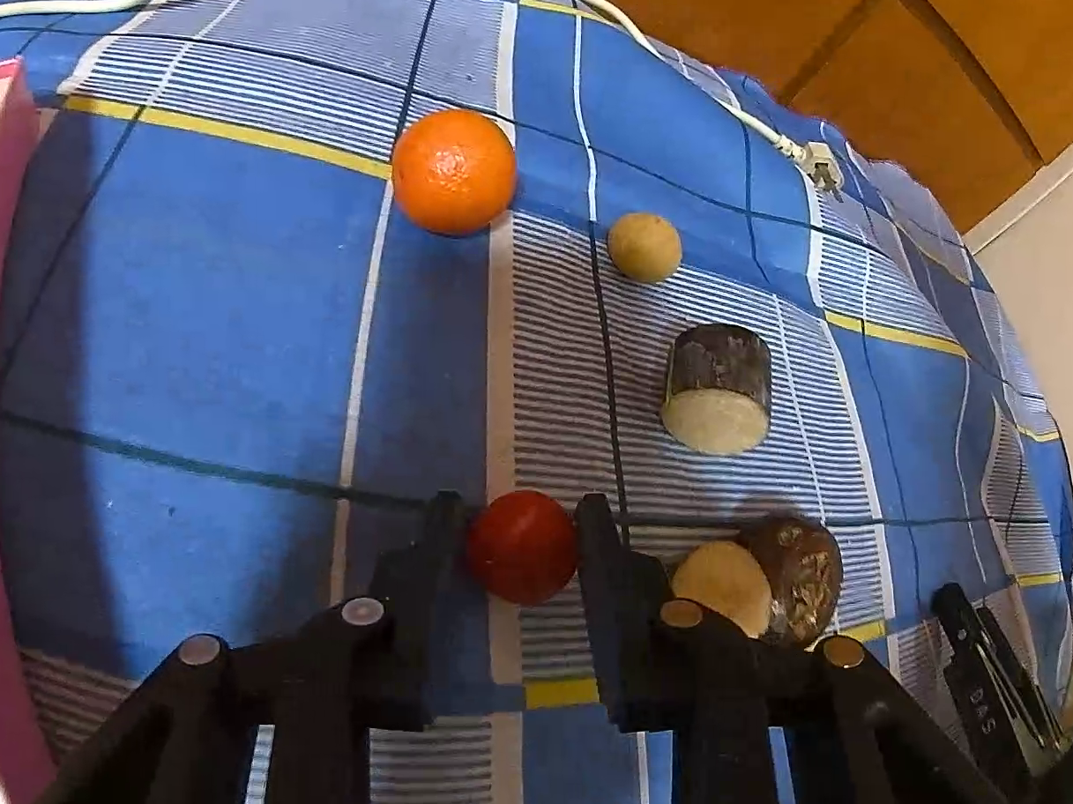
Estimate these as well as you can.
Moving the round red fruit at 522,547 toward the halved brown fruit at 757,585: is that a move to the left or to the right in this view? right
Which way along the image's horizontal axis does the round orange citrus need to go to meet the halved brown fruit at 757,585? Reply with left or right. right
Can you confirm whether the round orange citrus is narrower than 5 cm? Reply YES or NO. YES
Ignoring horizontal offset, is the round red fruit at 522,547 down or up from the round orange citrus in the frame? down
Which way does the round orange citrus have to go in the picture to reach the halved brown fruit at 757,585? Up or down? down
